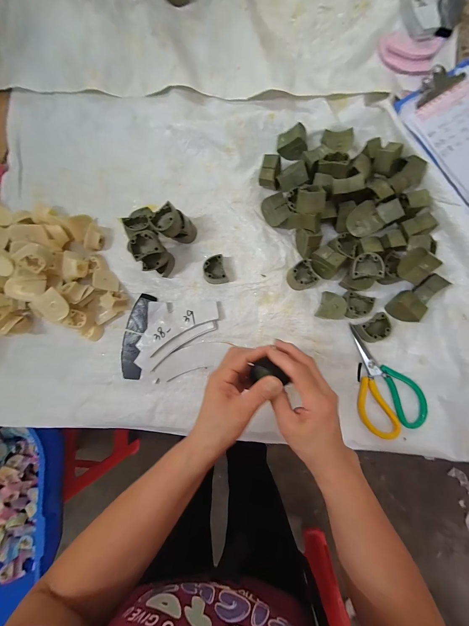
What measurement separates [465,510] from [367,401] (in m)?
1.148

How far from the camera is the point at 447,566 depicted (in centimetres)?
101.7

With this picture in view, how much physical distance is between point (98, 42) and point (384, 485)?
64.37 inches

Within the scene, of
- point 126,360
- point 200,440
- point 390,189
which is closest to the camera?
point 200,440

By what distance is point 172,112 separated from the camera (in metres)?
0.452

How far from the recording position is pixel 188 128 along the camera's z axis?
452 mm

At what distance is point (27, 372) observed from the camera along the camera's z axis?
46.9 centimetres

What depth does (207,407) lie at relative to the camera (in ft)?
0.908

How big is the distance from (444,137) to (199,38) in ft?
1.552

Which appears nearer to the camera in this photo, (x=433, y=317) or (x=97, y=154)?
(x=433, y=317)

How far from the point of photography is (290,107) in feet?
1.454

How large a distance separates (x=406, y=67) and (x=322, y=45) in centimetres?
15.3

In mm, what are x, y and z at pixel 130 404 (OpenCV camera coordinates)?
(-193, 170, 457)

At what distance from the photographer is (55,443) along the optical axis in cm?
56.4

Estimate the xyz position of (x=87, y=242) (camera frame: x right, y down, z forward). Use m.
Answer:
(-0.263, -0.127, 0.440)

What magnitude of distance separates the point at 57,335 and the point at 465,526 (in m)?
1.628

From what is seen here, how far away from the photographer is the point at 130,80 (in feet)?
1.524

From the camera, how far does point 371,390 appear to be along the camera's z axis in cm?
41.8

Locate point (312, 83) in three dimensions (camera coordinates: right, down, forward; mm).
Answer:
(139, -410, 439)

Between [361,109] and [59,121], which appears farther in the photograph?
[59,121]

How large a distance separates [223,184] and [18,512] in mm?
909

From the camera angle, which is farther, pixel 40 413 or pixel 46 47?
pixel 46 47

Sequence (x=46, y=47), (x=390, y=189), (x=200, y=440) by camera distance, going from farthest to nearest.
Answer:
(x=46, y=47) → (x=390, y=189) → (x=200, y=440)
